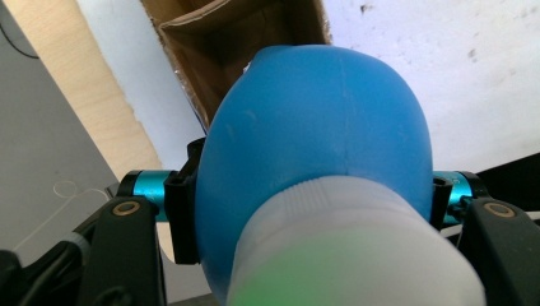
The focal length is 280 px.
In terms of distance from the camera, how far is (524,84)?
0.341 meters

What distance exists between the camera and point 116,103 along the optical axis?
0.352m

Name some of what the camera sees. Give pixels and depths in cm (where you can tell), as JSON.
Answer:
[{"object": "blue shoulder", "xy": [312, 128], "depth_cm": 8.1}, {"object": "white cap", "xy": [349, 255]}]

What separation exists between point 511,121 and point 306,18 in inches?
12.90

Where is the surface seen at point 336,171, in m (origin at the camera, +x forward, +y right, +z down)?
(0.079, 0.019, 0.005)

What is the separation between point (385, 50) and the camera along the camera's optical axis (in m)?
0.327

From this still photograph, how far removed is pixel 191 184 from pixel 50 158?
51.84 inches

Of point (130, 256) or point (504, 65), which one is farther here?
point (504, 65)

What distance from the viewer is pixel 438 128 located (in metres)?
0.359

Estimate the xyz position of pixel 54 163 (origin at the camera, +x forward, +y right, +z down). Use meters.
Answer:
(1.107, -0.873, 0.043)

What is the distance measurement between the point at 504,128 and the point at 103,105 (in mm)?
522

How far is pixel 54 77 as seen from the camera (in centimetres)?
34.1

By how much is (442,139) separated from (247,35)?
28.5cm

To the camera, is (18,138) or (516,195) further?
(18,138)

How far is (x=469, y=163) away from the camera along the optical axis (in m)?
0.377

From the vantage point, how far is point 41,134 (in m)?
1.070

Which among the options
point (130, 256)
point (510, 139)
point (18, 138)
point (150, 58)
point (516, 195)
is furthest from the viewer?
point (18, 138)

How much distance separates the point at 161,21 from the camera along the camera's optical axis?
17.4 centimetres
